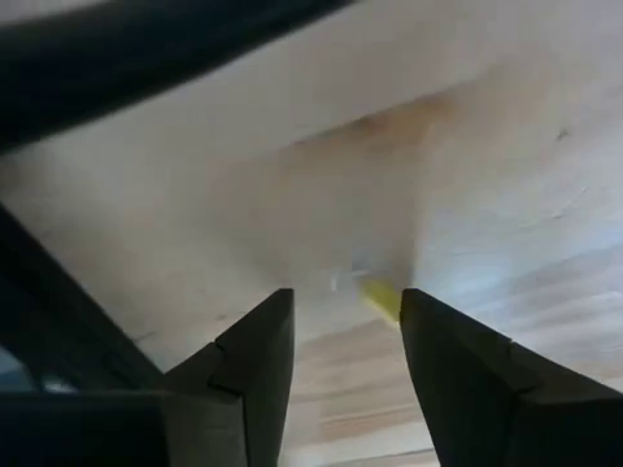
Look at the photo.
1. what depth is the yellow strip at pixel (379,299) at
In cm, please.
approximately 12.4 centimeters
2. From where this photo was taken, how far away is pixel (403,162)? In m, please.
approximately 0.096 meters
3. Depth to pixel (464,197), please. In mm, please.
approximately 101 millimeters
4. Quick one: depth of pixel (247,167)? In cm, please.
approximately 9.8 centimeters
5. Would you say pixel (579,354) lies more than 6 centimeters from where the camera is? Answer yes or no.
yes
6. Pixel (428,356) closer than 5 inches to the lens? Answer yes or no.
yes
